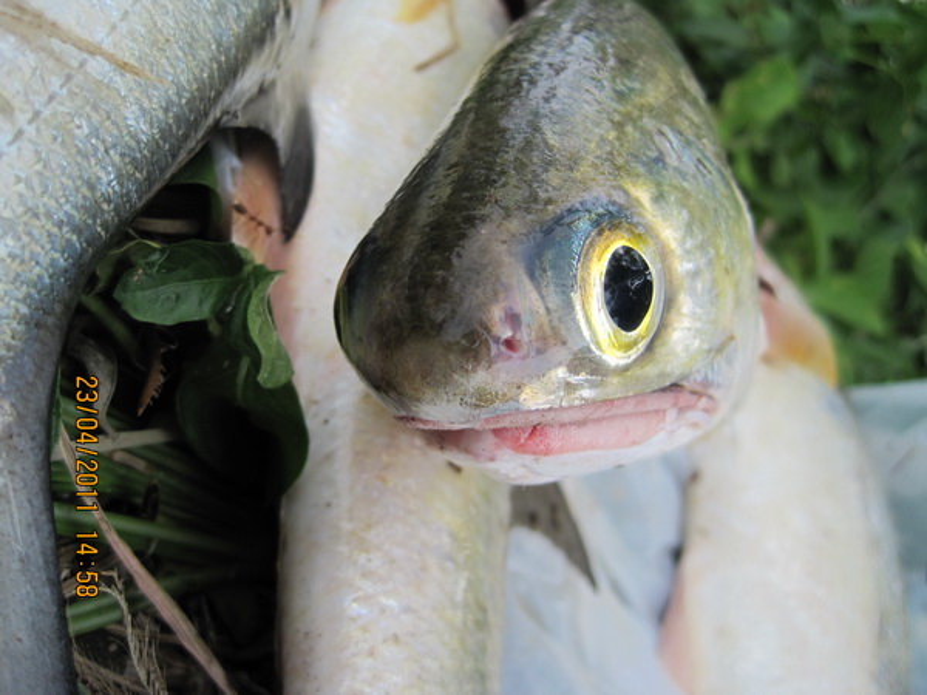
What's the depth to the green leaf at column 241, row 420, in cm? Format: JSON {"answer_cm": 18.8}
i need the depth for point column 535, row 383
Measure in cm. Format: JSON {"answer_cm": 14.6}
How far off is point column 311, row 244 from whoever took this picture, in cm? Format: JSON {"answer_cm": 19.1}
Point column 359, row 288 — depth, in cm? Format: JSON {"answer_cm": 15.0}
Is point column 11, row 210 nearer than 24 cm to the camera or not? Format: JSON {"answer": true}
